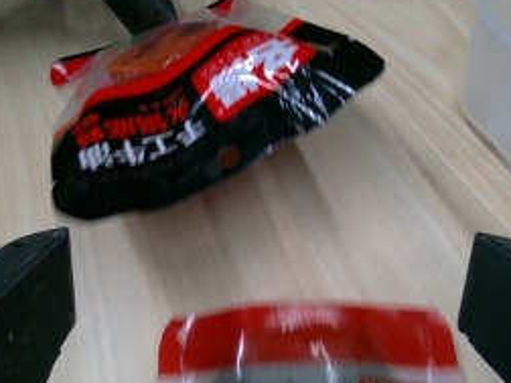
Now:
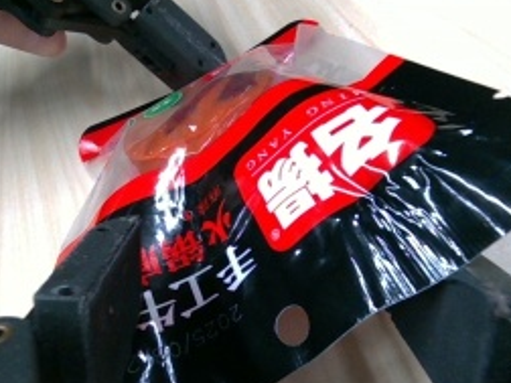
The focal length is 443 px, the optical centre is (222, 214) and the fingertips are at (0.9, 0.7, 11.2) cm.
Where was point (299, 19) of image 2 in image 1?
out of view
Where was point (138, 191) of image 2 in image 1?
[116, 91]
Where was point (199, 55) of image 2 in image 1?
[157, 9]
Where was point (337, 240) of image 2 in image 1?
[261, 111]
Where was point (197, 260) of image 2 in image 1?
[162, 128]
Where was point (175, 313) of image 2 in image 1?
[145, 154]
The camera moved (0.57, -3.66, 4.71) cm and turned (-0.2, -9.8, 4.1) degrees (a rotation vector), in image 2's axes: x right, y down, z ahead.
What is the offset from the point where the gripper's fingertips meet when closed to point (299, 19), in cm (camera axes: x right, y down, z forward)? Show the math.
Match in image 1: out of view, so can't triangulate
Estimated depth: about 20.4 cm
Right of the camera = (x - centre x) * depth / focal length = (299 - 222) * 20.4 / 443 = 3.5 cm
Down from the camera = (y - centre y) * depth / focal length = (19 - 214) * 20.4 / 443 = -9.0 cm
From the fingertips = (right, down, depth) - fingertips = (3.5, -9.0, 20.4) - (0.9, 0.7, 11.2) = (2.6, -9.7, 9.2) cm
Between the fingers? no
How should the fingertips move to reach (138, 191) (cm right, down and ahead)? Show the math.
Match in image 1: (116, 91)
Lens distortion: small
With the camera's turn undone = (116, 91) rotated by (0.2, 9.8, -4.1) degrees = (185, 98)
Shift in y = 98 - 191 = -93 px
Pixels from centre = 98 - 214 = -116 px
Depth = (focal length * move down - pixels from centre * move ahead) / shift = (443 * (-3.66) - (-116) * 4.71) / (-93) = (-1621.38 - (-546.36)) / (-93) = -1075.02 / (-93) = 11.6 cm
Right of the camera = (x - centre x) * depth / focal length = (138 - 222) * 11.6 / 443 = -2.2 cm
Down from the camera = (y - centre y) * depth / focal length = (191 - 214) * 11.6 / 443 = -0.6 cm
From the fingertips = (right, down, depth) - fingertips = (-2.2, -0.6, 11.6) - (0.9, 0.7, 11.2) = (-3.1, -1.3, 0.4) cm
Between the fingers? maybe
